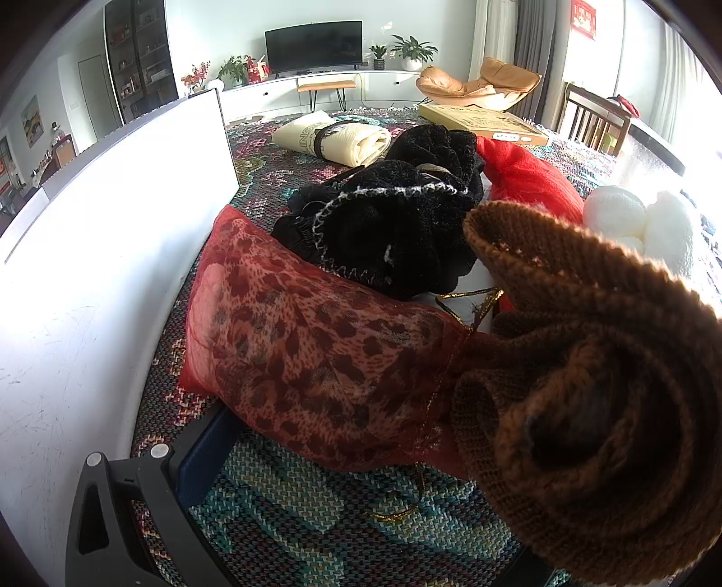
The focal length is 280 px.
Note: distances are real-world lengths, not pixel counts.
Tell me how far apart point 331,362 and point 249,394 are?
33 mm

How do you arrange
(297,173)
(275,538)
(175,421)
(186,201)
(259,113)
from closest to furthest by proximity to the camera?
(275,538) → (175,421) → (186,201) → (297,173) → (259,113)

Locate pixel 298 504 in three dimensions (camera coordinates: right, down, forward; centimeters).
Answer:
(-2.6, 7.5, 8.6)

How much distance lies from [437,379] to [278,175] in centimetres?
23.8

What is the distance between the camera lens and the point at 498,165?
135 mm

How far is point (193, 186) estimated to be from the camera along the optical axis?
15.0 centimetres

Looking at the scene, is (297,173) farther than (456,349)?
Yes

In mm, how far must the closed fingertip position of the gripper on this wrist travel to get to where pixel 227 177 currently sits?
199

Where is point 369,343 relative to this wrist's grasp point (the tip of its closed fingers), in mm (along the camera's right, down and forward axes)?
(1, -25, -53)

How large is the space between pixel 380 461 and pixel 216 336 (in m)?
0.071

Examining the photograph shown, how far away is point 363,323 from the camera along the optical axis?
0.080m

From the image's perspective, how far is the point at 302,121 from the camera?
0.241 m

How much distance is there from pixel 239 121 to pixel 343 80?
3.322 feet

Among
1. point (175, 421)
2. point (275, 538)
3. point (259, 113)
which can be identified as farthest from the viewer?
point (259, 113)

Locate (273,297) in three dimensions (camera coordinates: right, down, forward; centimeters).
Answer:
(-2.9, -0.4, 8.5)

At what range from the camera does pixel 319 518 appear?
0.084 m

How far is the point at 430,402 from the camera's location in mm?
78

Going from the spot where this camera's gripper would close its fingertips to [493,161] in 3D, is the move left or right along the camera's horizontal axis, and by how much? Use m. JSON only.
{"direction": "right", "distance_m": 0.078}

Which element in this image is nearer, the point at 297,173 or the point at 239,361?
the point at 239,361

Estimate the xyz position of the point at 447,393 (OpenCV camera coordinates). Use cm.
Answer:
(2.5, 2.5, 7.9)

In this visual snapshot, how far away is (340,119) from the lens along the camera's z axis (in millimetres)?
339

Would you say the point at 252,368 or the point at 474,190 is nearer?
the point at 252,368

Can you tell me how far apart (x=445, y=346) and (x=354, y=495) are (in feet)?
0.221

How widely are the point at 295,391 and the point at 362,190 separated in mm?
67

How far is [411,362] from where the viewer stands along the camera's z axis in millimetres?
76

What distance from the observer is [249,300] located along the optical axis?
0.087 m

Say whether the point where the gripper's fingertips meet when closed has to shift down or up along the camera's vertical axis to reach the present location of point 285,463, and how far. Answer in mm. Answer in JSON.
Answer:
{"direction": "down", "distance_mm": 27}
